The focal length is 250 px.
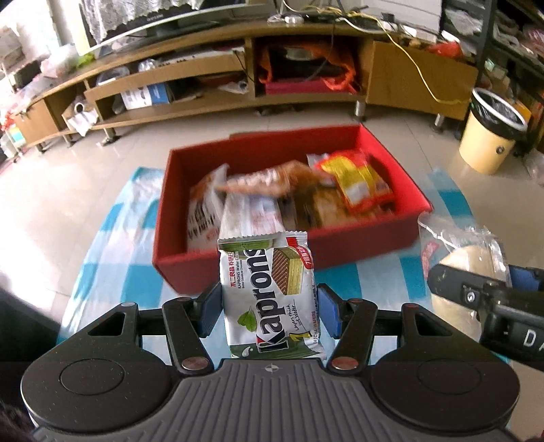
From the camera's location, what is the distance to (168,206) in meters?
0.265

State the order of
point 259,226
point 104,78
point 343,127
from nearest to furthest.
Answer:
1. point 259,226
2. point 343,127
3. point 104,78

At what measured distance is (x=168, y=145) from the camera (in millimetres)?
897

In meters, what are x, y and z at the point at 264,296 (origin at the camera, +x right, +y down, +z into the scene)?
(-0.004, 0.037, 0.137)

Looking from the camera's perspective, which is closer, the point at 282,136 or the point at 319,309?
the point at 319,309

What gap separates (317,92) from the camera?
0.795m

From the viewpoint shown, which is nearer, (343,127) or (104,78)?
(343,127)

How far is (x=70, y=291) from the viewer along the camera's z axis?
0.549m

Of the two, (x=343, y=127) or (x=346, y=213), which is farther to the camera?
(x=343, y=127)

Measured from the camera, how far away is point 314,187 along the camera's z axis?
306 millimetres

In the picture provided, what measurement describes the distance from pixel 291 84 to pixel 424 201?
0.720m

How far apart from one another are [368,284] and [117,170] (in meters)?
0.967

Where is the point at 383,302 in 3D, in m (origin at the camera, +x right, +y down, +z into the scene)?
(0.117, 0.077, 0.245)

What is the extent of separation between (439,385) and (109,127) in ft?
4.031

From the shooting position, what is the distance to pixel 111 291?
0.860 ft

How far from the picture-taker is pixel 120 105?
884 millimetres

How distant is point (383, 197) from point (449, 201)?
0.464ft

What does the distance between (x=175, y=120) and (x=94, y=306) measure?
38.57 inches

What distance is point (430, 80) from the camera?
0.631 meters

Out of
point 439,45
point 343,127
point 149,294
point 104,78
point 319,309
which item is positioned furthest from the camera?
point 104,78

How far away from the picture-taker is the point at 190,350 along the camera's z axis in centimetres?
6.6

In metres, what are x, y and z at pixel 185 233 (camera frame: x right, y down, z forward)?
(-0.103, 0.004, 0.290)

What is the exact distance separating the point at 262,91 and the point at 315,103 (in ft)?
0.966
